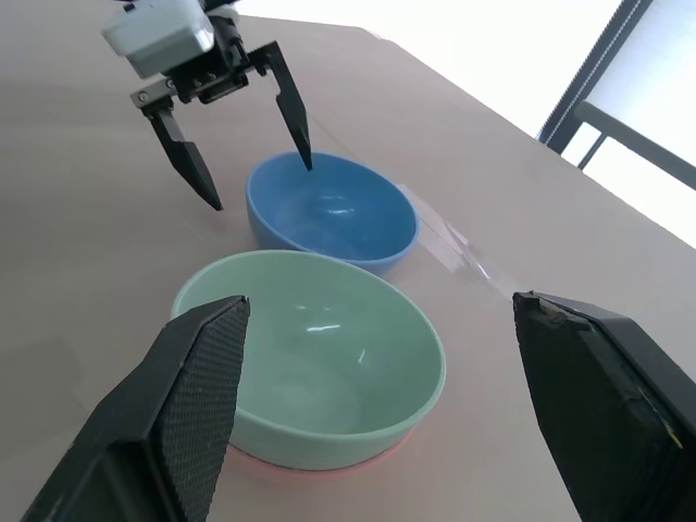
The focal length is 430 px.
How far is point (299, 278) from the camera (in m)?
0.27
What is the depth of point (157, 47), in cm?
18.8
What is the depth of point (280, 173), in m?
0.35
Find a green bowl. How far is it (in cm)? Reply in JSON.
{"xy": [317, 347], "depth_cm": 27.4}
